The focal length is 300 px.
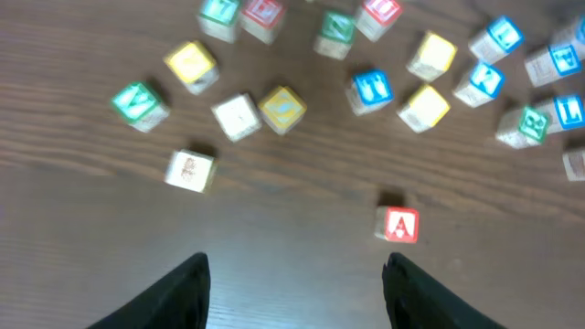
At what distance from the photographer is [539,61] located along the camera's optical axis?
32.2 centimetres

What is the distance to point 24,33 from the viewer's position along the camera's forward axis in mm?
289

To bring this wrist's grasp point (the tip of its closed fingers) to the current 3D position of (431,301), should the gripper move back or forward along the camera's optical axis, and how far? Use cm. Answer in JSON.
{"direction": "back", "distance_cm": 3.0}

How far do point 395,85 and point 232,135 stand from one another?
0.182 meters

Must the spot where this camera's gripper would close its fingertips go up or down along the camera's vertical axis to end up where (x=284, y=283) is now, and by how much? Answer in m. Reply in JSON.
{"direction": "down", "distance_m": 0.081}

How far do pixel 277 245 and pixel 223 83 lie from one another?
171 millimetres

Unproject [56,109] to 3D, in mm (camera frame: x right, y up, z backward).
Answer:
(-231, 54, -284)

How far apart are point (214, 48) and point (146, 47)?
0.222ft

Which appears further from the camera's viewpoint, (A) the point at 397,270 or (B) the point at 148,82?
(B) the point at 148,82

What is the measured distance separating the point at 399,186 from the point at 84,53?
0.346 metres

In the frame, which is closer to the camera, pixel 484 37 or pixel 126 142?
pixel 126 142

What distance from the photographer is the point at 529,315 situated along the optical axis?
0.306 meters

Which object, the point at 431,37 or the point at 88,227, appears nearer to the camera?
the point at 88,227

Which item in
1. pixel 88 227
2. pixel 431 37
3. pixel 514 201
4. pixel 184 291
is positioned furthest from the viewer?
pixel 514 201

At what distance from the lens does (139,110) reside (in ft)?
0.859

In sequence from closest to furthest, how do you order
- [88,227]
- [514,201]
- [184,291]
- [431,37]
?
[184,291] → [88,227] → [431,37] → [514,201]

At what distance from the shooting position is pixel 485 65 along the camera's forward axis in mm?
299

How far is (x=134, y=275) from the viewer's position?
27.3 centimetres

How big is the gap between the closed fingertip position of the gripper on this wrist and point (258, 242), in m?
0.200

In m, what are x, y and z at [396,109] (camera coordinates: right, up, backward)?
(0.108, 0.059, -0.317)

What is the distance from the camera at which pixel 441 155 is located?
31.6cm

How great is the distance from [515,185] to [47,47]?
505mm

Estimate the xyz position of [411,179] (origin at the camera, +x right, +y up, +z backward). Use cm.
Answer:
(12.2, -1.5, -31.0)

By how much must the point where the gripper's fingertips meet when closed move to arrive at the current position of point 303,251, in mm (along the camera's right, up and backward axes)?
(10, -51, -196)

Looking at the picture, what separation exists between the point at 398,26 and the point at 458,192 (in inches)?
7.61

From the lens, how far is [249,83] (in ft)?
1.000

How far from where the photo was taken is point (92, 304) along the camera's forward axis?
26.7cm
